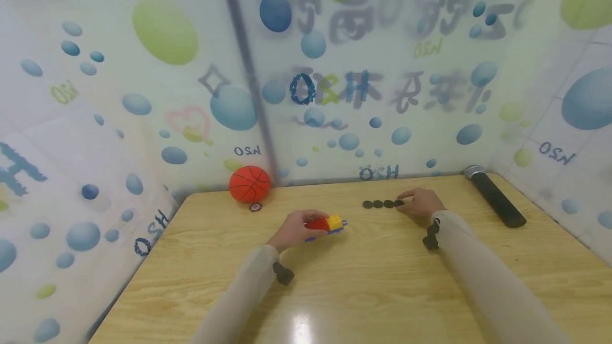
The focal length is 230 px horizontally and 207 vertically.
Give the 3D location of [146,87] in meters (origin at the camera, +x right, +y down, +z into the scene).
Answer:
(-0.391, -0.222, 0.540)

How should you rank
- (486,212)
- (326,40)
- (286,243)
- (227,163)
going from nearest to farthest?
(286,243), (326,40), (486,212), (227,163)

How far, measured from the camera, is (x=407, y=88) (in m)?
0.57

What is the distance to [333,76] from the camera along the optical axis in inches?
21.83

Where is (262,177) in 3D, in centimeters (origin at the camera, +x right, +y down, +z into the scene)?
(-13.7, 1.9, 64.6)

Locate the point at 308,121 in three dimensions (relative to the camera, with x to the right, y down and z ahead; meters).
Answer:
(-0.006, -0.156, 0.639)

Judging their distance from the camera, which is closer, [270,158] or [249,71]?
[249,71]

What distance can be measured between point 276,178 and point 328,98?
0.31m

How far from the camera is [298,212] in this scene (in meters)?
0.51

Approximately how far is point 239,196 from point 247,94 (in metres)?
0.30

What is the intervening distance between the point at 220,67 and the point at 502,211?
2.528ft

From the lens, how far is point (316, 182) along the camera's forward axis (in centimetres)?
75.4

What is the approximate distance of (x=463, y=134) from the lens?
64.3cm

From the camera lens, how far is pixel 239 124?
61.1cm

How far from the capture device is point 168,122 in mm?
608

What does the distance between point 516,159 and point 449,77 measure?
328 millimetres

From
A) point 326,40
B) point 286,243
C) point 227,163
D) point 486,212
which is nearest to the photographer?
point 286,243

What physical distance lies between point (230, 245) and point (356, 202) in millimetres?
357

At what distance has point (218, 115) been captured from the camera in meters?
0.60

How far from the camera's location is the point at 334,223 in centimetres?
51.7

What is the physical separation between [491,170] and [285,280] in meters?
0.69

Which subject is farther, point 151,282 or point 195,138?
point 195,138

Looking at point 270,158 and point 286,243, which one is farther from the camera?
point 270,158
